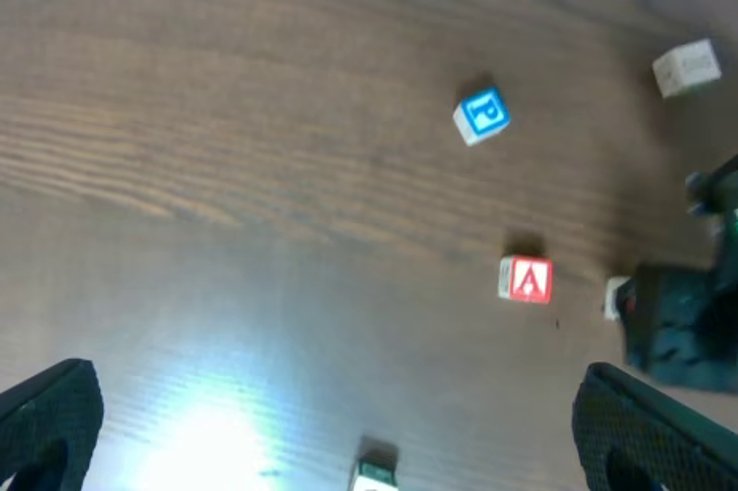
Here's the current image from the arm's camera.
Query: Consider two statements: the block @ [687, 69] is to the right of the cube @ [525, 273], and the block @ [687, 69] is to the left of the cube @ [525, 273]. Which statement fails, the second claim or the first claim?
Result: the second claim
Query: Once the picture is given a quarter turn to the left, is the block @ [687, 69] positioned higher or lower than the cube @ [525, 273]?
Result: higher
